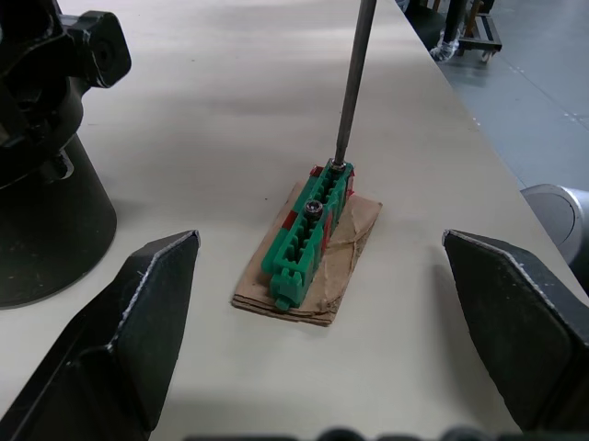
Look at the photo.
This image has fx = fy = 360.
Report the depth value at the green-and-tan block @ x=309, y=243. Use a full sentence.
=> The camera sees the green-and-tan block @ x=309, y=243 at a depth of 9.3 cm.
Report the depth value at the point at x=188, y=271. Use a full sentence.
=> The camera sees the point at x=188, y=271 at a depth of 9.1 cm.
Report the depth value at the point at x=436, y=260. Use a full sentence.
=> The camera sees the point at x=436, y=260 at a depth of 10.9 cm.
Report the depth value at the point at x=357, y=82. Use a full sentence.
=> The camera sees the point at x=357, y=82 at a depth of 7.9 cm.
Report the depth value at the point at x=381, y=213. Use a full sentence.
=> The camera sees the point at x=381, y=213 at a depth of 12.2 cm.
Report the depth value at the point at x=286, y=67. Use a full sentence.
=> The camera sees the point at x=286, y=67 at a depth of 19.7 cm.
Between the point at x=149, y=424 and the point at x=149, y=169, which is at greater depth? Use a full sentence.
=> Looking at the point at x=149, y=424 and the point at x=149, y=169, the one further back is the point at x=149, y=169.
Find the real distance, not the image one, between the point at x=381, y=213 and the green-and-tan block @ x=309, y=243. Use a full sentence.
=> The point at x=381, y=213 and the green-and-tan block @ x=309, y=243 sit about 3.9 cm from each other.
